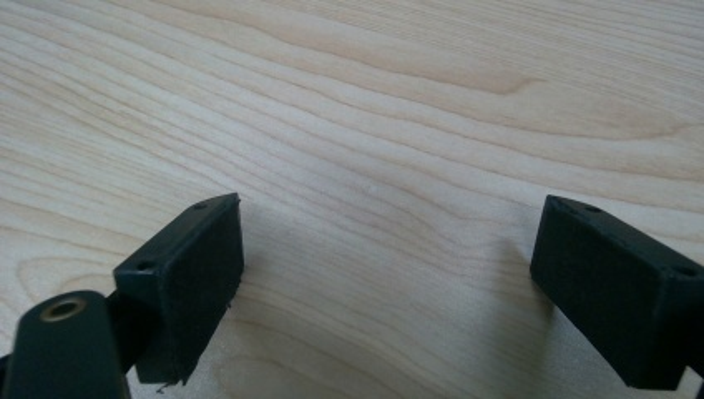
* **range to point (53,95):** 0.132 m.
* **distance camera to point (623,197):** 0.111 m.
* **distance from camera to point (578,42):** 0.143 m.
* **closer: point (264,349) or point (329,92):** Point (264,349).
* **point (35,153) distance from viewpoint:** 0.120 m.
